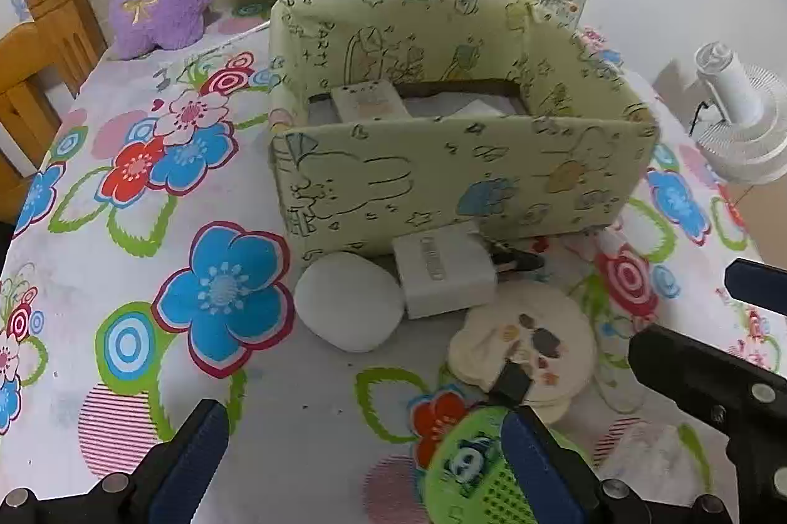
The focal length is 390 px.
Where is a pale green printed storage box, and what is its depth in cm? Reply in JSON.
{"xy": [458, 175], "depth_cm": 15.6}
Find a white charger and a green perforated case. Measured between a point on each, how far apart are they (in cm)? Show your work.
White charger: at (443, 273), depth ≈ 18.2 cm
Green perforated case: at (484, 489), depth ≈ 15.8 cm
Difference across the image ≈ 10.3 cm
Depth difference = 18.2 − 15.8 = 2.4 cm
Straight-line distance = √(difference across the image² + depth difference²) = √(10.3² + 2.4²) = 10.6 cm
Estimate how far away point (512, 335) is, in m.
0.185
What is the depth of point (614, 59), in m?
0.359
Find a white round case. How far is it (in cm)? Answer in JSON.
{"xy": [349, 301], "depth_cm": 18.9}
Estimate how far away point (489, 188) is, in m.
0.167
